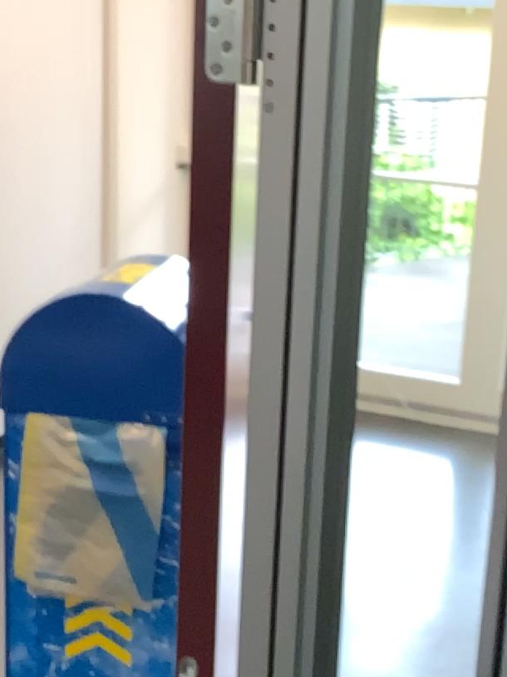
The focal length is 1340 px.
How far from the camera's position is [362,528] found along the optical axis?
117 inches

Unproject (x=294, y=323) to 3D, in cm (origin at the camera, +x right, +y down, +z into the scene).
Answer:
(4, -2, 142)

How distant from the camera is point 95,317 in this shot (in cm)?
239

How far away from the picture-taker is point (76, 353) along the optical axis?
7.70 ft

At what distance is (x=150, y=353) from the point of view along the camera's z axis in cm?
234

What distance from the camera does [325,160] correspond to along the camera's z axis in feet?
4.49

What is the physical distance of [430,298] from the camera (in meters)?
2.55

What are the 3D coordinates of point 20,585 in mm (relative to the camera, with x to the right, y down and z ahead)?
(-429, 453, 2465)

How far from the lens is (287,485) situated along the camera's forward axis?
150 centimetres

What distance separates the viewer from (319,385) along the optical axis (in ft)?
4.73

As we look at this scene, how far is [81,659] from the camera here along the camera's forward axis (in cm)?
246
